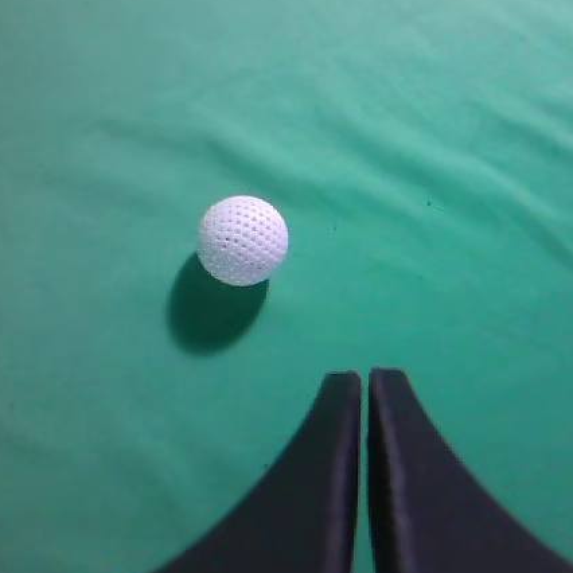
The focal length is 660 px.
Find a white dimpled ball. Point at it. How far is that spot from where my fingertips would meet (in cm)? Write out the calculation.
Where the fingertips would meet: at (370, 422), depth ≈ 12.0 cm
White dimpled ball: at (242, 249), depth ≈ 27.7 cm
Forward = object depth − fingertip depth = 27.7 − 12.0 = 15.7 cm
Right of the fingertips ≈ -5.1 cm
Down from the fingertips ≈ -3.1 cm
Straight-line distance = √(forward² + right² + down²) = √(15.7² + (-5.1)² + (-3.1)²) = 16.8 cm
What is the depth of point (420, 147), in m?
0.36
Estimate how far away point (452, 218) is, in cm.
35.0
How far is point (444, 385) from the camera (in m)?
0.32
